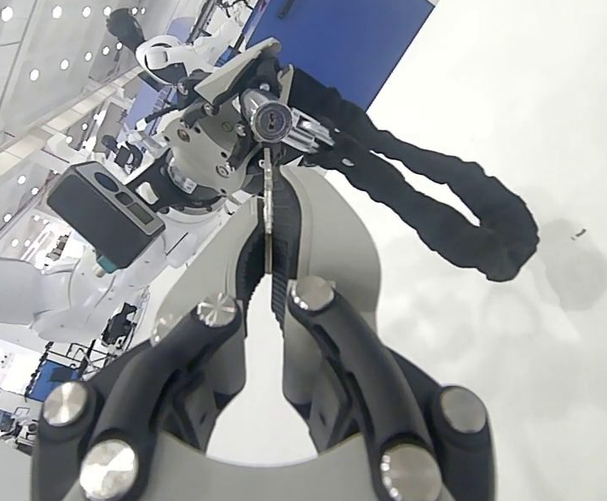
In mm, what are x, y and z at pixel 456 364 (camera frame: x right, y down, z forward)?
(128, 93, 370)

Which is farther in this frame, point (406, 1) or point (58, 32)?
point (58, 32)

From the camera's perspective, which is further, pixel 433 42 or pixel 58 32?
pixel 58 32

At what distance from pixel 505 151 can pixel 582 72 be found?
0.310ft

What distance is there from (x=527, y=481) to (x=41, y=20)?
7.009m

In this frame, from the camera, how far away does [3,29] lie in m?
4.455

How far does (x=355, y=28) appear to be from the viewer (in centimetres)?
112.8

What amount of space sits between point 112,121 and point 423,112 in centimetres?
659.4

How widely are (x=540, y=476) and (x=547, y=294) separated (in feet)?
0.411

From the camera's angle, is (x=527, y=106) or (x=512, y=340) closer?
(x=512, y=340)

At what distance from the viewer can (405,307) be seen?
44.6cm

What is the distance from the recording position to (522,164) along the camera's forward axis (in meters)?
0.405

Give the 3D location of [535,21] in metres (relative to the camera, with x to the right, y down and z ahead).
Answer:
(0.267, -0.259, 0.461)

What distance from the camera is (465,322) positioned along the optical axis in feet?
1.253

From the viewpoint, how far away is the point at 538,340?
1.071ft

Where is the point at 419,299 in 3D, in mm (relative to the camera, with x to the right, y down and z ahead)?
(118, 47, 435)

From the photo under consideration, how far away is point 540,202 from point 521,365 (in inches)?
5.51

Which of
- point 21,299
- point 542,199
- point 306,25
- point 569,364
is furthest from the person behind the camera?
point 306,25

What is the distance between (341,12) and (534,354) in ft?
3.519

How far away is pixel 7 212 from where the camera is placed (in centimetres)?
575.4

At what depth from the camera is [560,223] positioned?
1.148 ft

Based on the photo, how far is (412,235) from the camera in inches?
19.25

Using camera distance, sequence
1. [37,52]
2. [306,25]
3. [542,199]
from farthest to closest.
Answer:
[37,52]
[306,25]
[542,199]
